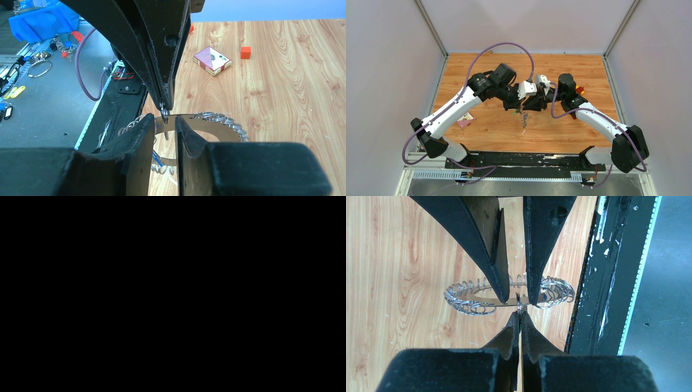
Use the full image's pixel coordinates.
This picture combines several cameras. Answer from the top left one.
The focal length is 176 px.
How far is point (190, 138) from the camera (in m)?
0.091
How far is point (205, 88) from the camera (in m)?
0.471
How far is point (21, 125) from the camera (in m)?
0.484
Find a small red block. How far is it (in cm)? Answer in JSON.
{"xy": [245, 52], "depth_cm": 50.0}
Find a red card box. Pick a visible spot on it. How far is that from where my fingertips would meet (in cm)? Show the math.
Where the fingertips would meet: pixel (164, 118), depth ≈ 14.9 cm
Red card box: pixel (212, 61), depth ≈ 50.1 cm
Ahead = object depth - fingertip depth = 50.1 - 14.9 = 35.2 cm
Right of the fingertips ≈ 12.4 cm
Down from the fingertips ≈ -12.1 cm
Distance = √(ahead² + right² + down²) = √(35.2² + 12.4² + (-12.1)²) = 39.2 cm
